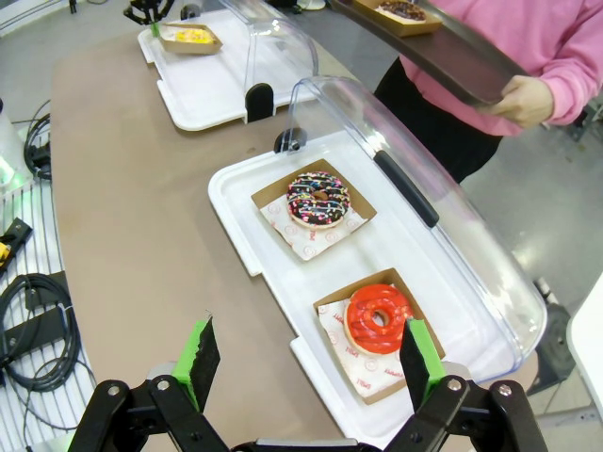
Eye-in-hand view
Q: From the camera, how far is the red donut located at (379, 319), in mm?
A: 422 millimeters
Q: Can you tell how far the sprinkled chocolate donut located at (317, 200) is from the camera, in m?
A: 0.492 meters
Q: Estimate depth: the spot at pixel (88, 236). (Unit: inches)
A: 17.9 inches
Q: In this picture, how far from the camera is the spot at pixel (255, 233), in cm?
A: 48.6 centimeters
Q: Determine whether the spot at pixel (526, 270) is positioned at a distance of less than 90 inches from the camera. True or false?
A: true
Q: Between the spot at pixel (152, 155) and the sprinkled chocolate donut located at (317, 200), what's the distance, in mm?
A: 301 millimeters
